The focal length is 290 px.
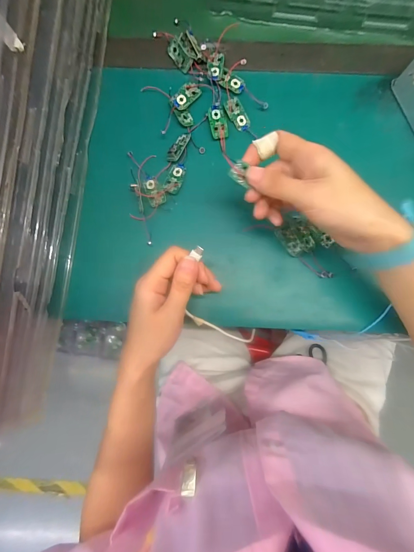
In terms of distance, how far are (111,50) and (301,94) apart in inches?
9.23

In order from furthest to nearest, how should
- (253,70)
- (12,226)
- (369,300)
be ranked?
(253,70) → (369,300) → (12,226)

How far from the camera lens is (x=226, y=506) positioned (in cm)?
21.4

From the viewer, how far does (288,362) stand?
473 millimetres

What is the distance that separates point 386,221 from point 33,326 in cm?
33.1

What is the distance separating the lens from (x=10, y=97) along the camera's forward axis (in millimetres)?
222

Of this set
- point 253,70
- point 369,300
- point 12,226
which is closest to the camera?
point 12,226

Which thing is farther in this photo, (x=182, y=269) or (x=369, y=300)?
(x=369, y=300)

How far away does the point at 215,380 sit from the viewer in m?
0.49

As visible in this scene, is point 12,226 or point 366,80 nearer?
point 12,226

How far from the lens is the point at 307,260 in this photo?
316mm

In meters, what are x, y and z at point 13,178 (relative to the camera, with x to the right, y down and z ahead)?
(-0.161, -0.081, 0.237)

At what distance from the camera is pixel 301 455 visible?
0.23 meters

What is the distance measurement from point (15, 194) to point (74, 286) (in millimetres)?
120

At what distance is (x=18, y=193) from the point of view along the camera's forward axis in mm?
245

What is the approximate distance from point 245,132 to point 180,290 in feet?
0.69

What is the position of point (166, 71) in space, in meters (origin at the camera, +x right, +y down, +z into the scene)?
(-0.048, -0.247, 0.344)

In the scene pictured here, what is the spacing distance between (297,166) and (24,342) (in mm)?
298

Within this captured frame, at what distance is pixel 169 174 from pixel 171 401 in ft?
1.19

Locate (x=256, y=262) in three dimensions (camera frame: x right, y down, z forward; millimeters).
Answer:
(56, -16, 324)

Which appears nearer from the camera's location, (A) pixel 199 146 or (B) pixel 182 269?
(B) pixel 182 269

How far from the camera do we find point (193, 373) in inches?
19.14

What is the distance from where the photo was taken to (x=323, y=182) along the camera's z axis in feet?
0.72
